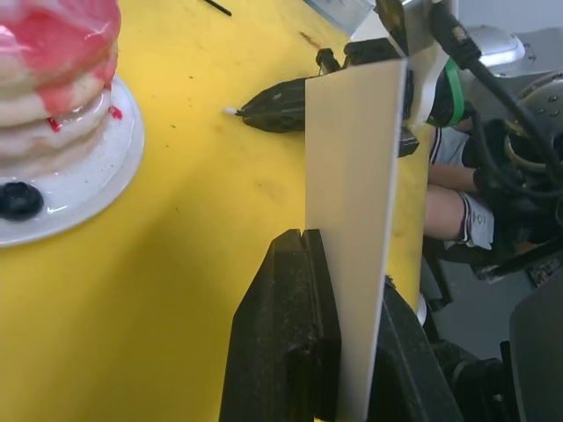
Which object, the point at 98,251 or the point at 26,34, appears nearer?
the point at 26,34

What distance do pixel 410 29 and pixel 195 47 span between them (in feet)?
0.464

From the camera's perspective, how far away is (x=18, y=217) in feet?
0.377

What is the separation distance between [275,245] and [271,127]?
156 millimetres

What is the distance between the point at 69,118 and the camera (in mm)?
121

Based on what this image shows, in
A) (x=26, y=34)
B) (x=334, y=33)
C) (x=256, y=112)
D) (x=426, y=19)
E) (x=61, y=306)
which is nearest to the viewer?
(x=26, y=34)

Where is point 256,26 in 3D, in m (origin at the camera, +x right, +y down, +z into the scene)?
(-0.022, -0.157, 0.301)

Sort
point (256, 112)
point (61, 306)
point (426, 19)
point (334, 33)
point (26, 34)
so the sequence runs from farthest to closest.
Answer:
point (334, 33)
point (256, 112)
point (426, 19)
point (61, 306)
point (26, 34)

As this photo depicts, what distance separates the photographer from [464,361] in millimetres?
314

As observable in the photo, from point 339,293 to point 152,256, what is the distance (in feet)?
0.345

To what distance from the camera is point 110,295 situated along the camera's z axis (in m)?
0.129

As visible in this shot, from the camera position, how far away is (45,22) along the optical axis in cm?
9.7

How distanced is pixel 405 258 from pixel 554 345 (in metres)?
0.111

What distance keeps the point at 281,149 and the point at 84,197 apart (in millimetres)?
125

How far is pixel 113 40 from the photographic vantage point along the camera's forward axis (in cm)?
11.9

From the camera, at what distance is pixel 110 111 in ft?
0.508

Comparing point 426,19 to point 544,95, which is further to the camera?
point 544,95

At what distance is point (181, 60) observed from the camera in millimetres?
224

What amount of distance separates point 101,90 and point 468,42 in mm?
160

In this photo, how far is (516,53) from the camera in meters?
0.229

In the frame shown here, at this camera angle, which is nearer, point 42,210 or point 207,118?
point 42,210

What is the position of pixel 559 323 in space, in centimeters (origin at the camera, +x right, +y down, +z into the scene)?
(18.9, 7.9, 23.1)

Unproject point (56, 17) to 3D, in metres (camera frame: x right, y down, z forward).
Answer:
(-0.065, -0.055, 0.100)
